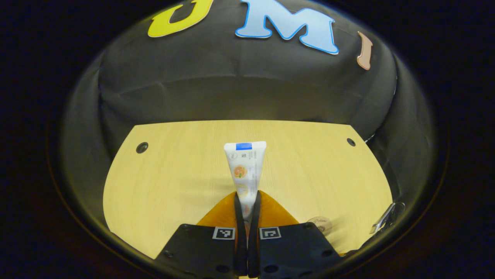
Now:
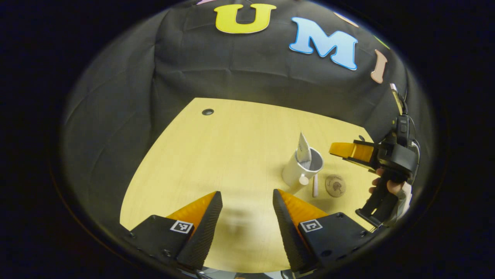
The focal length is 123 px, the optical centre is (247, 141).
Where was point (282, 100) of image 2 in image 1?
[236, 111]
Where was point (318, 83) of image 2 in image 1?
[283, 79]
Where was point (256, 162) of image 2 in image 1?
[197, 217]
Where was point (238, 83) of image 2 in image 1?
[174, 98]
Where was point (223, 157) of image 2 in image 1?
[157, 209]
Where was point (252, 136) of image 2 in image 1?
[191, 174]
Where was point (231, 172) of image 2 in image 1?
[168, 230]
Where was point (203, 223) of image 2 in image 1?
on the gripper
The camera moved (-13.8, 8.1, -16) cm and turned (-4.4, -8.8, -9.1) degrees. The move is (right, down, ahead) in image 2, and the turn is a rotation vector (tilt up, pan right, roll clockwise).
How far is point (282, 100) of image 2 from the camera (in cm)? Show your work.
In image 1: (236, 111)
Lens distortion: too large to triangulate
Depth: about 63.1 cm
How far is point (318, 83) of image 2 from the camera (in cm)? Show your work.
In image 1: (283, 79)
Lens distortion: too large to triangulate
Depth: about 51.2 cm
